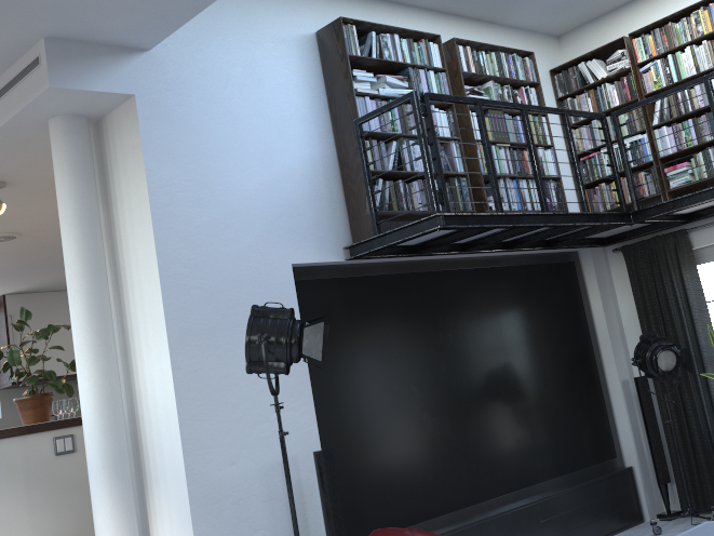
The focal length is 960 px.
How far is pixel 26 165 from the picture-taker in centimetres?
700

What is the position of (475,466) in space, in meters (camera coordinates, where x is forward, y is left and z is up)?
(7.25, -0.89, -1.48)

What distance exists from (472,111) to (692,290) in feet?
7.99

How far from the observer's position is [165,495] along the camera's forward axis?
227 inches

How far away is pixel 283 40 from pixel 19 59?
180 centimetres

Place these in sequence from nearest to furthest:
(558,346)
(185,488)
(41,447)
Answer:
1. (185,488)
2. (41,447)
3. (558,346)

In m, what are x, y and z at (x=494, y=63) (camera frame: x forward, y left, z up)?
(7.88, -1.15, 1.72)

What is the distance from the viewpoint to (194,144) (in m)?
6.11

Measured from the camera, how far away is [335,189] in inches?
267

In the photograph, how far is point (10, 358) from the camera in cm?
729

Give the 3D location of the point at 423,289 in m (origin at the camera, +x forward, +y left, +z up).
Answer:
(7.30, -0.51, -0.16)

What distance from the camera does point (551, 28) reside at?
8.80 m

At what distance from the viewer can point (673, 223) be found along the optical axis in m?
8.18

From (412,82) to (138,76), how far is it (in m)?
2.12

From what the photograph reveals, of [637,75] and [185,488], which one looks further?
[637,75]

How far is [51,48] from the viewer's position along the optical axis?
5.61 metres

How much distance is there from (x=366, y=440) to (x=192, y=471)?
1415mm

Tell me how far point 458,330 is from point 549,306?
3.90 feet

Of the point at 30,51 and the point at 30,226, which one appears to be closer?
the point at 30,51

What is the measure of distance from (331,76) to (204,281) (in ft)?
6.17

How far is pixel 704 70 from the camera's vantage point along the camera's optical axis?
7.62m

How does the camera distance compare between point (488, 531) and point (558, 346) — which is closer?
point (488, 531)

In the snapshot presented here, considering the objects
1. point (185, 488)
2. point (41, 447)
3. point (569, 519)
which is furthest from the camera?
point (569, 519)
